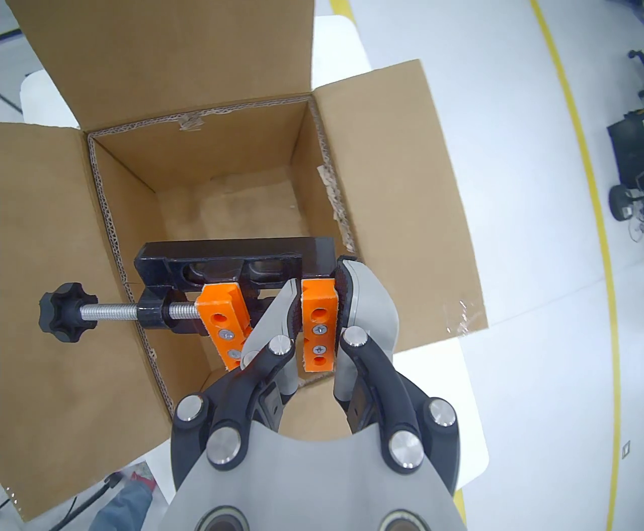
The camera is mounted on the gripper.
Query: how far between the black vise at <232, 261> and the spot at <184, 362>
(in m) No need to be exact. Answer in JSON.
Result: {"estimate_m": 0.25}
Query: Compared with the open corrugated box at <382, 176>, is the black vise at <232, 261> closer to the camera? Answer in JSON.
Result: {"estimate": true}
Query: What's the depth of the spot at <280, 350> in this frame? (in m) No need to be exact. Answer in JSON.
Result: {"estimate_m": 0.08}
Query: the camera and the spot at <184, 362> less than 0.16 m apart? Answer in JSON.
Result: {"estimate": false}
Query: I'm trying to tell which is farther from the camera, the spot at <68, 367> or the spot at <157, 420>. Answer in JSON.
Result: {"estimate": "spot at <157, 420>"}
